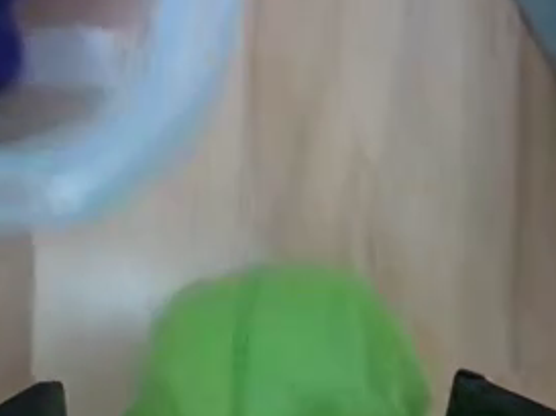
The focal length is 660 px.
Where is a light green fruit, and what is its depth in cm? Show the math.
Location: (280, 404)
Opposite edges: (129, 408), (428, 408)
Apparent span = 428 − 129 = 299 px
Actual span ≈ 4.8 cm
Depth = focal length × actual span ÷ apparent span = 660 × 4.8 ÷ 299 = 10.6 cm
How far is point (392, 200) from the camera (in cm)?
13.2
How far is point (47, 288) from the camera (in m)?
0.140
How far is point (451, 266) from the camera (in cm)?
13.1
